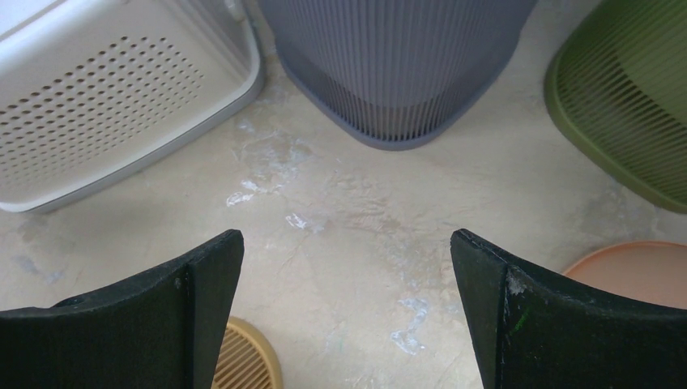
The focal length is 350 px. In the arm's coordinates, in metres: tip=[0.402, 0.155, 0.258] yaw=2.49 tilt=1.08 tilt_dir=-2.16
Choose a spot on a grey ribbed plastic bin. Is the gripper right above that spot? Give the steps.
Grey ribbed plastic bin: pixel (392, 61)
Where the gripper would land: (372, 252)
Offset right in the image: about 0.023 m
Offset up in the image: about 0.122 m
Image right, in the arm's axes = (cos(yaw), sin(yaw)) = (cos(2.49), sin(2.49)) = (-0.795, 0.606)
Image up, in the arm's axes = (-sin(yaw), cos(yaw)) = (-0.606, -0.795)
Move = offset right * image right + offset up * image up = 0.023 * (-0.795, 0.606) + 0.122 * (-0.606, -0.795) = (-0.092, -0.083) m
Goal = tip + move = (0.402, 0.155) + (-0.092, -0.083) = (0.310, 0.072) m
Length of the move = sqrt((-0.092)^2 + (-0.083)^2) = 0.124 m
Lined up (within 0.02 m)? 0.124 >= 0.02, so no
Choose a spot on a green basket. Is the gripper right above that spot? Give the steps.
Green basket: pixel (616, 74)
Where the gripper would land: (372, 252)
Offset right in the image: about 0.215 m
Offset up in the image: about 0.145 m
Image right, in the arm's axes = (cos(yaw), sin(yaw)) = (cos(2.49), sin(2.49)) = (-0.795, 0.606)
Image up, in the arm's axes = (-sin(yaw), cos(yaw)) = (-0.606, -0.795)
Move = offset right * image right + offset up * image up = 0.215 * (-0.795, 0.606) + 0.145 * (-0.606, -0.795) = (-0.259, 0.015) m
Goal = tip + move = (0.402, 0.155) + (-0.259, 0.015) = (0.143, 0.170) m
Length of the move = sqrt((-0.259)^2 + 0.015^2) = 0.259 m
Lined up (within 0.02 m)? 0.259 >= 0.02, so no
